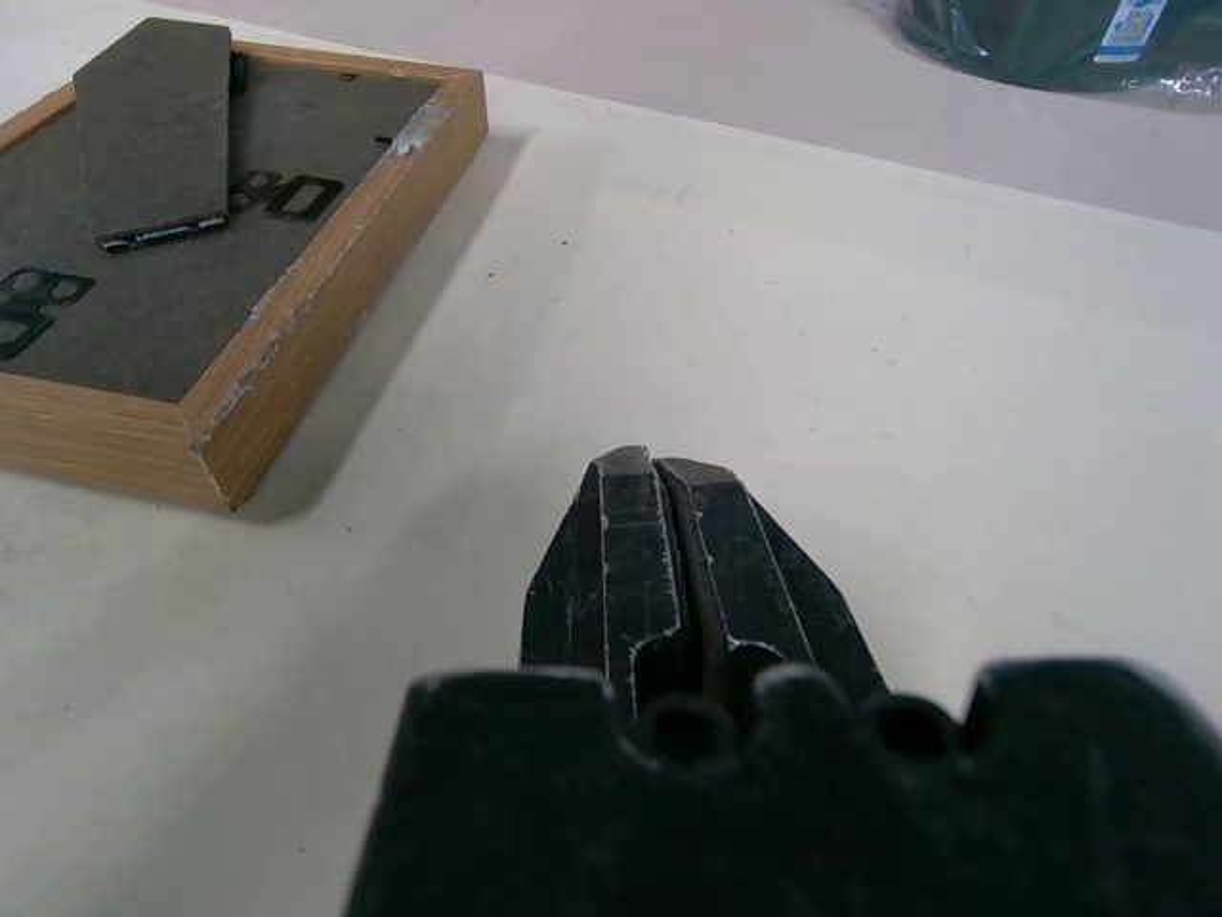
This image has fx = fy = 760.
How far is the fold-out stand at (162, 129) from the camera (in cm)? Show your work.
Physical size ≈ 4.0 cm
Opposite edges: (77, 129), (228, 129)
Size in pixels = 228 - 77 = 151 px
Distance from the camera = focal length * physical size / size in pixels = 760 * 4.0 / 151 = 20.1 cm
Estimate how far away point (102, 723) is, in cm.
11.6
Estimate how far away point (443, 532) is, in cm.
13.9
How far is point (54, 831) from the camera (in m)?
0.11
